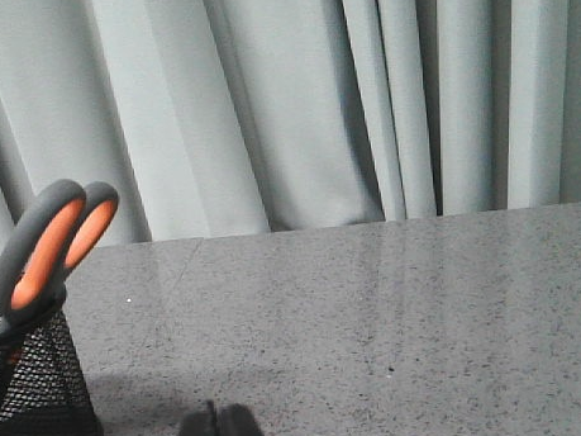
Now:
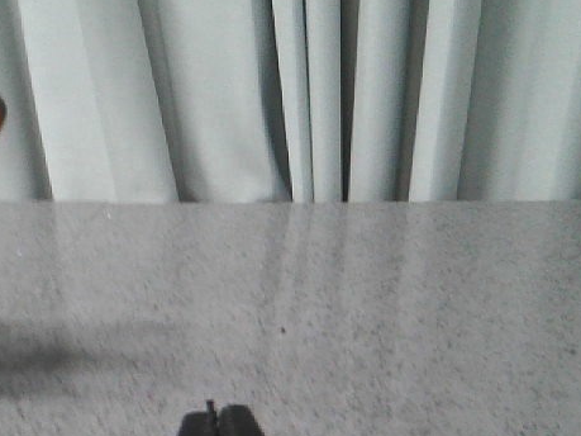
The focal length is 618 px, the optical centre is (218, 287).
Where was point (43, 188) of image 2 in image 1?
[142, 228]
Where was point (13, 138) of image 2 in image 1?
hidden
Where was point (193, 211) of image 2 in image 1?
[286, 240]
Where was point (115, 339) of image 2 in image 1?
[229, 387]
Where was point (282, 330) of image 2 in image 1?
[390, 369]
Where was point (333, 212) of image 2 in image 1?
[429, 229]
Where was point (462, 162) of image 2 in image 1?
[563, 160]
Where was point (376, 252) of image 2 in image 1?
[478, 272]
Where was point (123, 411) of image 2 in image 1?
out of view
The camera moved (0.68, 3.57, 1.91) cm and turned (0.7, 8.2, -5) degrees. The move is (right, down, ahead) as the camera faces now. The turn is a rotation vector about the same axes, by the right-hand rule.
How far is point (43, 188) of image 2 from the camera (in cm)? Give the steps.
Match in image 1: (142, 228)
Lens distortion: small
Without the rotation = (142, 228) rotated by (-0.7, -8.2, 5) degrees = (56, 224)
Parallax in y = 224 - 188 = 36 px
Pixels from centre = 224 - 287 = -63 px
Depth = (focal length * move down - pixels from centre * move ahead) / parallax = (618 * 3.57 - (-63) * 1.91) / 36 = (2206.26 - (-120.33)) / 36 = 2326.59 / 36 = 64.6 cm
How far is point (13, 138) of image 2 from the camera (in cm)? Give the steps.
Match in image 1: hidden, so can't triangulate
Depth: about 63.0 cm
